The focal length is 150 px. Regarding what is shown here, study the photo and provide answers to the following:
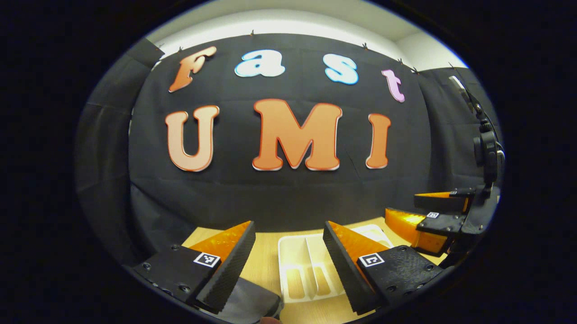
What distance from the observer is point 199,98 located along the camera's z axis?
1.627 feet

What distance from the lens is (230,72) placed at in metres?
0.482

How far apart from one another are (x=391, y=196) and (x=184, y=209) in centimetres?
121.0

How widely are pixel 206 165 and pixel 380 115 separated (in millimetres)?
874

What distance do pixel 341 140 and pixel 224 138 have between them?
0.494 m

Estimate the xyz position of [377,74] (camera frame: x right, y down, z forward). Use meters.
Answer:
(0.510, -0.593, 0.538)

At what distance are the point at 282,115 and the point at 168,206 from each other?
821mm

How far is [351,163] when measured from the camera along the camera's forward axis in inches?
23.84

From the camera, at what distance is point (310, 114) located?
0.541 metres

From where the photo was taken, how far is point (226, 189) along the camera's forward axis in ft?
1.968

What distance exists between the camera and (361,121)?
22.62 inches

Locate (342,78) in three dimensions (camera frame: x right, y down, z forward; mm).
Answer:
(259, -466, 522)

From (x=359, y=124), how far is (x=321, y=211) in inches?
19.76

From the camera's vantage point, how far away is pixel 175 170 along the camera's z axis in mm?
552

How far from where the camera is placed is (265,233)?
0.664 metres

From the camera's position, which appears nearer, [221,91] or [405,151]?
[221,91]

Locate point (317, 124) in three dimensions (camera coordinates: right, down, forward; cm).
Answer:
(11.9, -18.6, 55.2)

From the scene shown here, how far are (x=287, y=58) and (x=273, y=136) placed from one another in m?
0.436

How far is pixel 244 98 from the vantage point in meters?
0.514
